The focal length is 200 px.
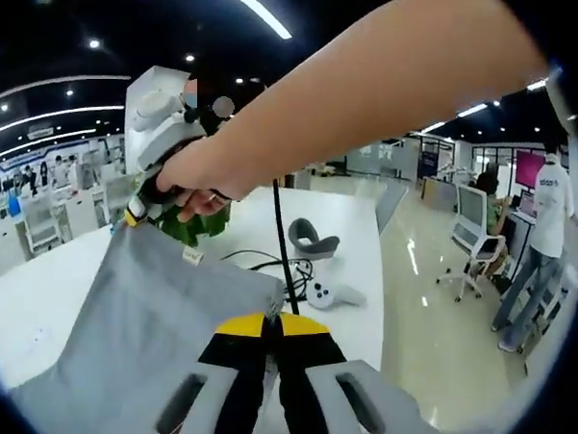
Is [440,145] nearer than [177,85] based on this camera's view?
No

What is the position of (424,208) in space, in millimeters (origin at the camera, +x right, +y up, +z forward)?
(3601, 247, 4553)

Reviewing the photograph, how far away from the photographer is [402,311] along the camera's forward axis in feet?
4.765

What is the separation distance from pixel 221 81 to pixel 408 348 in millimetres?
5127

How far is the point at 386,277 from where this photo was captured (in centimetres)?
195.2

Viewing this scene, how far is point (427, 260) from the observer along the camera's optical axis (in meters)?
2.199

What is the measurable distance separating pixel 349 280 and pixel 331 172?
6516mm

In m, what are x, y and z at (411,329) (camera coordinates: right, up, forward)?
(0.992, -0.889, 1.237)

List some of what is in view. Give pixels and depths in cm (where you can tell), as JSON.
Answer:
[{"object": "white handheld controller", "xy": [330, 294], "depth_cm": 39.8}, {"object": "small white tag", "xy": [191, 257]}, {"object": "bench", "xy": [37, 294]}, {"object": "black cable", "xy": [283, 247]}]

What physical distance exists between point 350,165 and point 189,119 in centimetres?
698.8

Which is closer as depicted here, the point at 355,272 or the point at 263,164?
the point at 263,164

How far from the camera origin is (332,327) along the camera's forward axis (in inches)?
13.76

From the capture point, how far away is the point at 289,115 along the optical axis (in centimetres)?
10.2

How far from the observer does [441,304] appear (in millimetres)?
1411

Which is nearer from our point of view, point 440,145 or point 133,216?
point 133,216

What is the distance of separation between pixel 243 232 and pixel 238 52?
345.3 cm

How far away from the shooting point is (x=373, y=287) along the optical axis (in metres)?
0.469

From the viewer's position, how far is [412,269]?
2.034m
